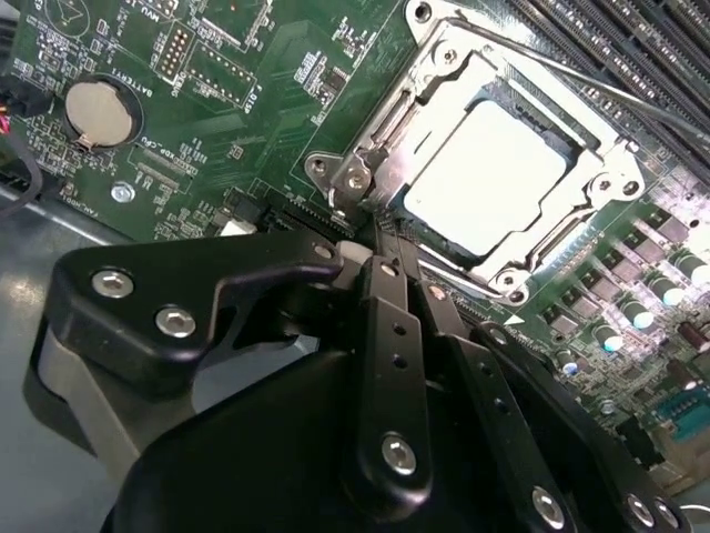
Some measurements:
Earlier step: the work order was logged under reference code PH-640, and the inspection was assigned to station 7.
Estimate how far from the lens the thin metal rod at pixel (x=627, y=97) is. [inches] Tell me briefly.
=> Its depth is about 5.4 in.
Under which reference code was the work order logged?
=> PH-640
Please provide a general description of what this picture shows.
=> A black robotic gripper reaches towards a metal-framed processor socket on a green computer motherboard.
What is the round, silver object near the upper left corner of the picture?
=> A coin cell battery
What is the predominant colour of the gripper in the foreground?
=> The gripper is predominantly black.
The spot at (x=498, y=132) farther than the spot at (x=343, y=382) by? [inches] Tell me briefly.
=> Approximately 2.2 in.
